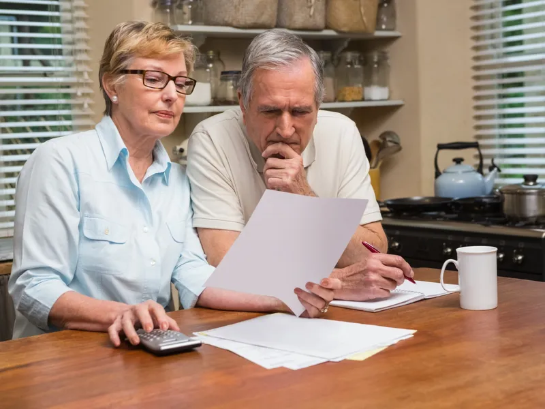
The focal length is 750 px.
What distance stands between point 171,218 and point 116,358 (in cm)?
63

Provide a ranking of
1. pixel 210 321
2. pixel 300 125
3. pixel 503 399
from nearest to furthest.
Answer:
1. pixel 503 399
2. pixel 210 321
3. pixel 300 125

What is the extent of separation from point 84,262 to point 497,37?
2.78m

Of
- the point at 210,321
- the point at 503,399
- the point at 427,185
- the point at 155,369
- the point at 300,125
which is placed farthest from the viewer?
the point at 427,185

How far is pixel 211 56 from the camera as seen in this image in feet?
11.1

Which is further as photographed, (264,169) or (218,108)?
(218,108)

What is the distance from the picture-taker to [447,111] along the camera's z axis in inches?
155

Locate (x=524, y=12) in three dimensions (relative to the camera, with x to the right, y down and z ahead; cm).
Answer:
(127, -97, 377)

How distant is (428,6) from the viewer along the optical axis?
385 cm

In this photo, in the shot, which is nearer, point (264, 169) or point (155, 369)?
point (155, 369)

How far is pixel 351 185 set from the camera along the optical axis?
7.32 ft

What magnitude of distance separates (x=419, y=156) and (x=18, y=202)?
249 cm

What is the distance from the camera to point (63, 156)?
6.03 ft

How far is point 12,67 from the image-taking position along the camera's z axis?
328 cm

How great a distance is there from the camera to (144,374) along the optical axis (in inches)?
50.3

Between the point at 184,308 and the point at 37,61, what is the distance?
1.92 metres

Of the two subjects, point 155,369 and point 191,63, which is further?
point 191,63

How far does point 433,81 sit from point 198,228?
2255 millimetres

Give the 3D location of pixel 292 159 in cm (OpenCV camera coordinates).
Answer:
(6, -12, 205)

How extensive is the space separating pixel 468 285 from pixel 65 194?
0.96 meters

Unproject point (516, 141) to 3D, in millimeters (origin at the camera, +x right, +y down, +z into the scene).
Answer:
(1241, -321, 3814)

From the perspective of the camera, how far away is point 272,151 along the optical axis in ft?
6.79

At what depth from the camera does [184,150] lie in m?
3.29
